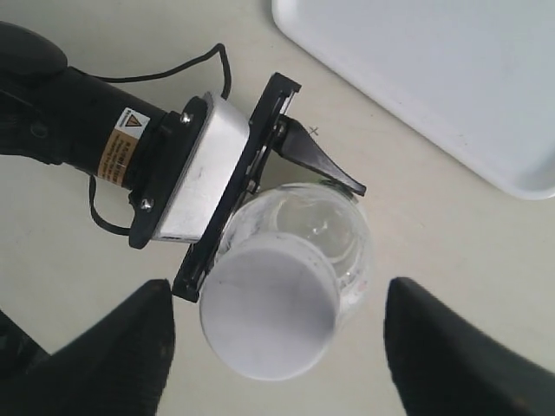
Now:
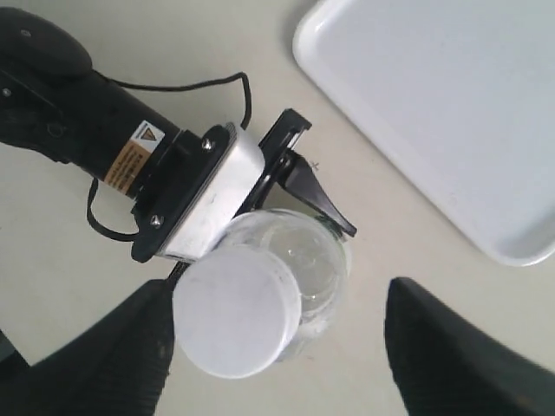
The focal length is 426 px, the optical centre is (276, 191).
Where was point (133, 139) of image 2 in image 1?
[118, 127]
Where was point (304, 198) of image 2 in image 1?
[305, 163]
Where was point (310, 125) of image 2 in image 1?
[299, 86]
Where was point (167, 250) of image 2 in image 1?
[162, 232]
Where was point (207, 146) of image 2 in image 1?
[185, 120]
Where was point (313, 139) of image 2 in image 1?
[308, 104]
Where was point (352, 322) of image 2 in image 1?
[375, 283]
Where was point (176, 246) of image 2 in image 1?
[171, 227]
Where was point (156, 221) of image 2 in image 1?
[146, 204]
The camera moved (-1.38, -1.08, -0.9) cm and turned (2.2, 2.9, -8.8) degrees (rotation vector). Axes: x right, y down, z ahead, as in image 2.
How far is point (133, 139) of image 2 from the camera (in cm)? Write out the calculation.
In image 1: (118, 127)
Lens distortion: small
With the camera's turn undone = (118, 127) rotated by (-2.2, -2.9, 8.8) degrees = (105, 117)
Parallax in x = 105 - 133 = -28 px
Pixels from centre = 105 - 276 = -171 px
Depth = (focal length * move right - pixels from centre * move ahead) / parallax = (426 * (-1.38) - (-171) * (-0.9)) / (-28) = (-587.88 - 153.9) / (-28) = -741.78 / (-28) = 26.5 cm
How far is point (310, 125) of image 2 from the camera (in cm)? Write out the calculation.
In image 1: (299, 86)
Lens distortion: small
With the camera's turn undone = (299, 86) rotated by (-2.2, -2.9, 8.8) degrees = (292, 106)
Parallax in y = 106 - 125 = -19 px
Pixels from centre = 106 - 191 = -85 px
Depth = (focal length * move down - pixels from centre * move ahead) / parallax = (426 * (-1.08) - (-85) * (-0.9)) / (-19) = (-460.08 - 76.5) / (-19) = -536.58 / (-19) = 28.2 cm
